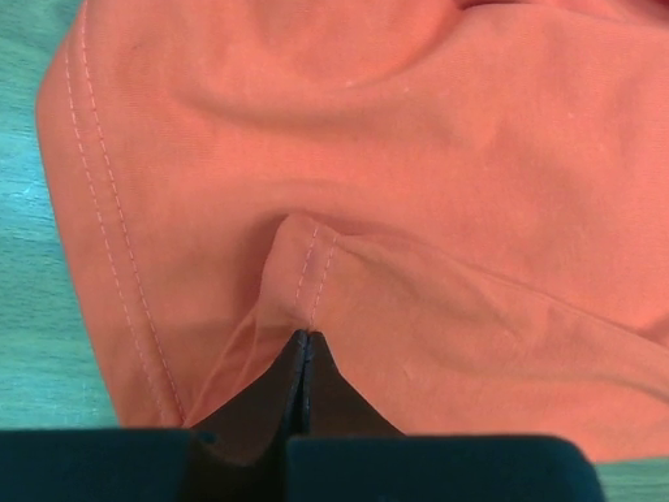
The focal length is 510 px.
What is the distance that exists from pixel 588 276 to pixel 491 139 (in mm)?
57

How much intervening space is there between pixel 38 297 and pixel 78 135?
1.89 inches

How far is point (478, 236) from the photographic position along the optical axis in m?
0.168

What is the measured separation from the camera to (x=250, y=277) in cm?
15.6

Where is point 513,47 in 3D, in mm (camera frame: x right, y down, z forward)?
(56, -63, 162)

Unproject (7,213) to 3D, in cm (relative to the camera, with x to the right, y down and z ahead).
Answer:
(-9.3, -1.1, 14.3)

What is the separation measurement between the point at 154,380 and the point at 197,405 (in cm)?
1.5

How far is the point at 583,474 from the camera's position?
0.032 m

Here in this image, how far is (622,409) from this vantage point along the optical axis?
0.573 feet

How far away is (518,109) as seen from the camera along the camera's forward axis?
0.165 m

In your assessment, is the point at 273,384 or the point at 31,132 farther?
the point at 31,132

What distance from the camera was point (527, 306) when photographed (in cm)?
16.4

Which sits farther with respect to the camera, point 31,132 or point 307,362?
point 31,132

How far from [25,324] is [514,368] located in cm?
15.2

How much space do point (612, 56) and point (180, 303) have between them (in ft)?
0.520

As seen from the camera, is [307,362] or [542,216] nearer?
[307,362]

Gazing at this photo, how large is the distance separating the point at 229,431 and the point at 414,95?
11.7 centimetres

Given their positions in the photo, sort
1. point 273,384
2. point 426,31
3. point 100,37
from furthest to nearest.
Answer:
1. point 426,31
2. point 100,37
3. point 273,384

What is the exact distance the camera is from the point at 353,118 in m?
0.157

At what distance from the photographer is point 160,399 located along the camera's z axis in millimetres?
151

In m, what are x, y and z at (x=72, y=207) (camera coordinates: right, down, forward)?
(-0.074, -0.012, 0.143)

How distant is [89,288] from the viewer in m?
0.146

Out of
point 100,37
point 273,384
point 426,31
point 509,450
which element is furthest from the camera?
point 426,31
